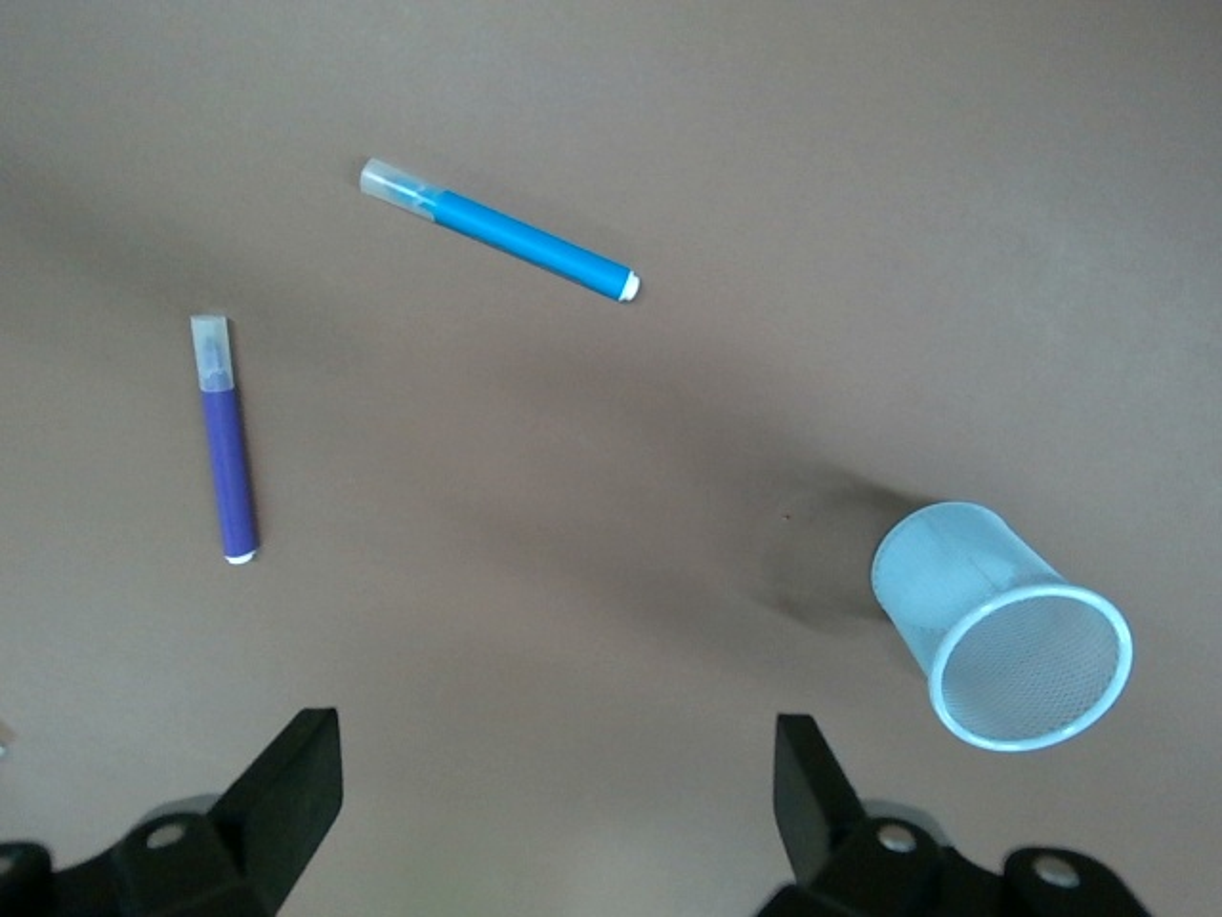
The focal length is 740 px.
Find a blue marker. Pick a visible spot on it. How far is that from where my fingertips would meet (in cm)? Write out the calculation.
Where the fingertips would meet: at (566, 730), depth ≈ 16.4 cm
Blue marker: at (384, 182), depth ≈ 33.3 cm
Ahead = object depth - fingertip depth = 33.3 - 16.4 = 16.9 cm
Right of the fingertips ≈ -9.4 cm
Down from the fingertips ≈ -18.6 cm
Total distance = √(ahead² + right² + down²) = √(16.9² + (-9.4)² + (-18.6)²) = 26.8 cm
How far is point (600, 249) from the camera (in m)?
0.353
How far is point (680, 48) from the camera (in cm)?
32.3
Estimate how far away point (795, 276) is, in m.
0.359
